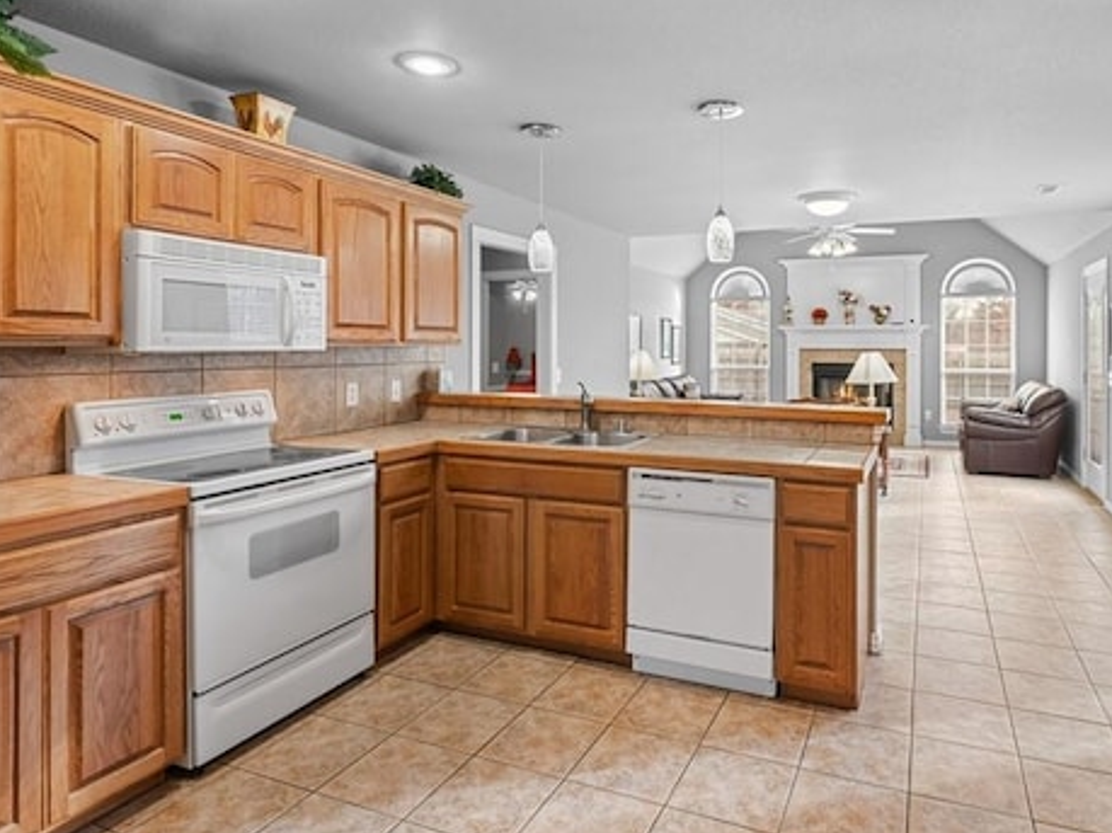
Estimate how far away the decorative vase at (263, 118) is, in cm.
290.0
